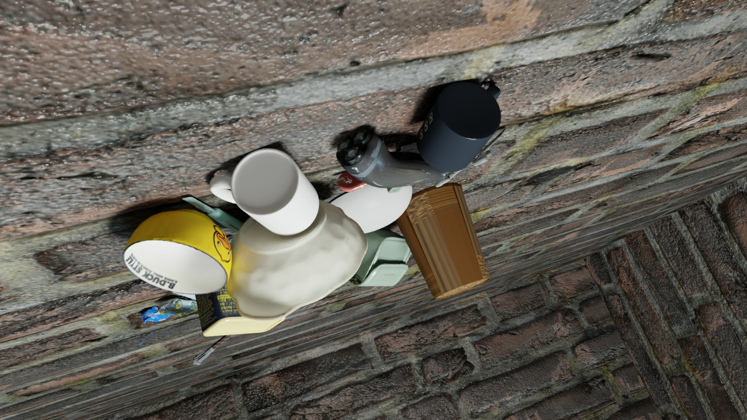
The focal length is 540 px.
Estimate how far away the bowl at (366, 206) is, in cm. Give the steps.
Edges: (344, 212), (412, 188)
Real size parallel to the image plane ~ 11.3 cm
Apparent size = sqrt((412 - 344)**2 + (212 - 188)**2) = 72 px
Depth = focal length * real size / apparent size = 540 * 11.3 / 72 = 84.8 cm
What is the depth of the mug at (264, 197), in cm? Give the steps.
Edges: (215, 175), (302, 231)
Real size parallel to the image plane ~ 11.5 cm
Apparent size = sqrt((302 - 215)**2 + (231 - 175)**2) = 103 px
Depth = focal length * real size / apparent size = 540 * 11.5 / 103 = 60.3 cm
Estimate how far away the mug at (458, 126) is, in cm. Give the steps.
Edges: (488, 87), (441, 171)
Real size parallel to the image plane ~ 10.9 cm
Apparent size = sqrt((488 - 441)**2 + (171 - 87)**2) = 96 px
Depth = focal length * real size / apparent size = 540 * 10.9 / 96 = 61.3 cm
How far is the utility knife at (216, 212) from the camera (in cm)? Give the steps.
Edges: (186, 196), (240, 228)
Real size parallel to the image plane ~ 7.9 cm
Apparent size = sqrt((240 - 186)**2 + (228 - 196)**2) = 63 px
Depth = focal length * real size / apparent size = 540 * 7.9 / 63 = 67.7 cm
